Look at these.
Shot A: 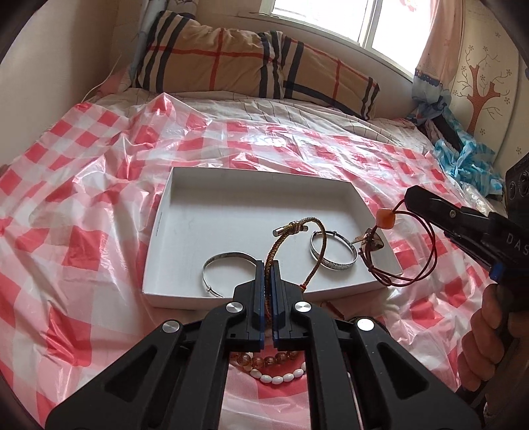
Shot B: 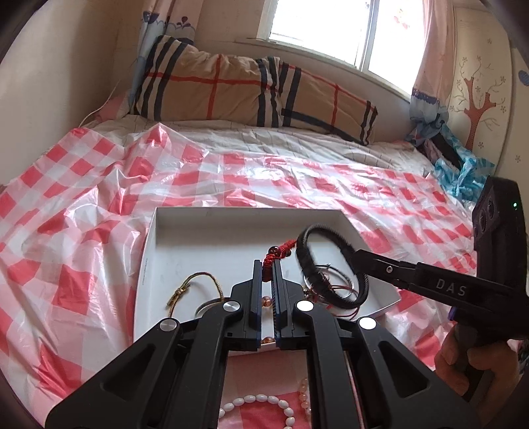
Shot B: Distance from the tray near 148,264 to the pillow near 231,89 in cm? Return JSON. {"value_cm": 75.0}
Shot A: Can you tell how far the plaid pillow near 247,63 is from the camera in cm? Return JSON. {"value_cm": 65.9}
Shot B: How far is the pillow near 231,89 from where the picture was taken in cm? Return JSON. {"value_cm": 69.7}
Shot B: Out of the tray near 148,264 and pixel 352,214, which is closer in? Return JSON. {"value": "tray near 148,264"}
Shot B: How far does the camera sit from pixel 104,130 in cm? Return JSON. {"value_cm": 53.1}
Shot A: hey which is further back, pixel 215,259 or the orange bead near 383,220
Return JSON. {"value": "pixel 215,259"}
